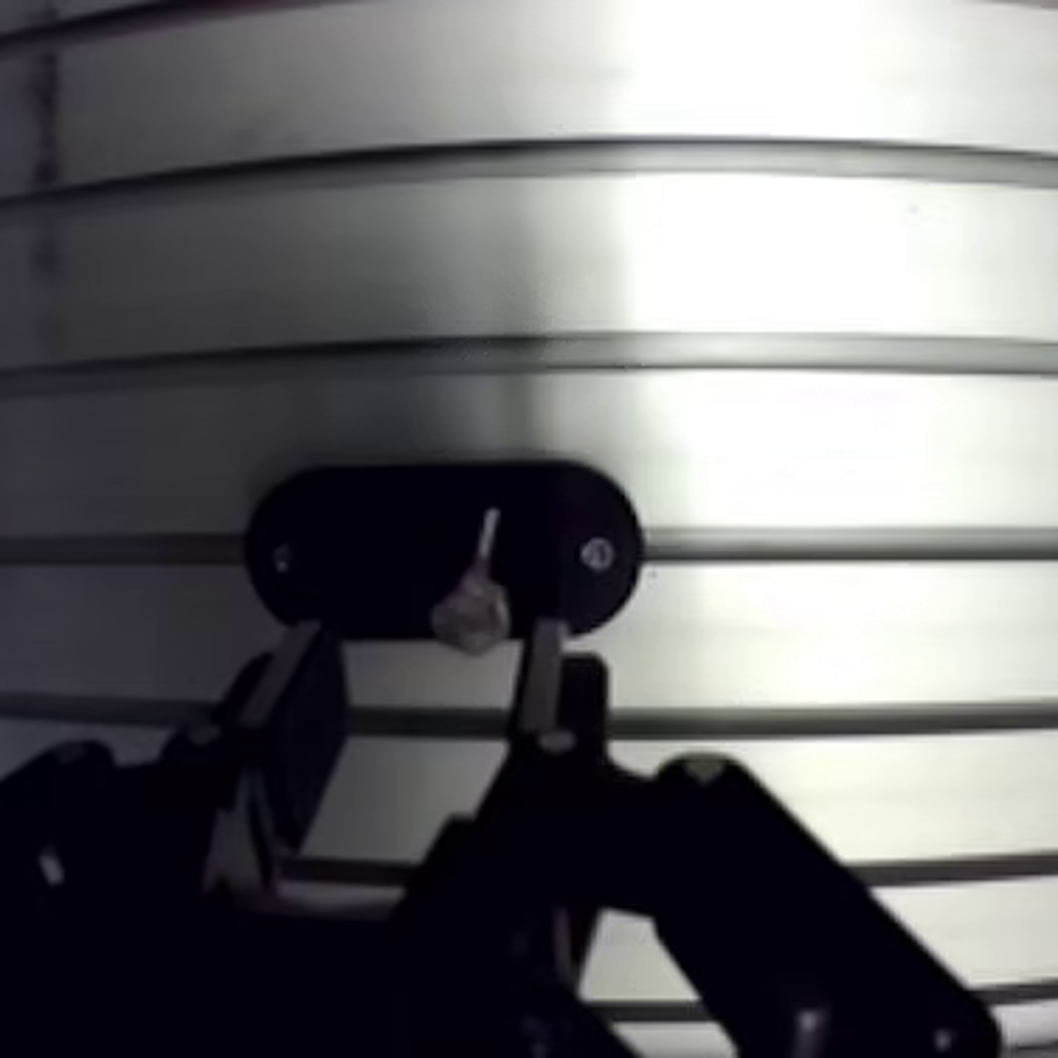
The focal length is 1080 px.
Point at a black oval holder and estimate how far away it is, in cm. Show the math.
Position in the image: (364, 530)
Edges: (246, 550), (642, 550)
Apparent size = 642 - 246 = 396 px
Real size: about 10.4 cm
Distance from the camera = focal length * real size / apparent size = 1080 * 10.4 / 396 = 28.4 cm
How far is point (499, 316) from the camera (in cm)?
26.5
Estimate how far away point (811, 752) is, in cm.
29.3
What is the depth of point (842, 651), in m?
0.28
